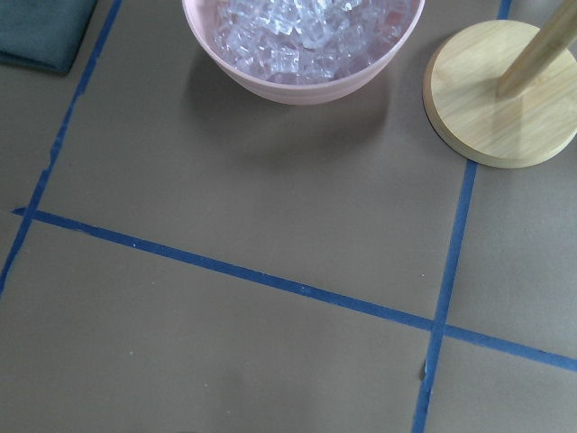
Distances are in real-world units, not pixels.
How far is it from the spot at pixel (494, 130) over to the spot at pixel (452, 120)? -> Around 39 mm, point to point.
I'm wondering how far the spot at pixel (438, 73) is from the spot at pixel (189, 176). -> Somewhere around 259 mm.
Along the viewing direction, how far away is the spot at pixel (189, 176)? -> About 406 mm from the camera.
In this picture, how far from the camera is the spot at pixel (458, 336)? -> Roughly 361 mm.
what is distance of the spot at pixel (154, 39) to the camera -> The spot at pixel (154, 39) sits about 440 mm away.
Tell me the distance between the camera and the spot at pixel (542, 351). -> Around 355 mm.
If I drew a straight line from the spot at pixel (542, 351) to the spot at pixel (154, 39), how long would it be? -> Best guess: 476 mm.
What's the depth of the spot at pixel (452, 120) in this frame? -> It's 389 mm away.
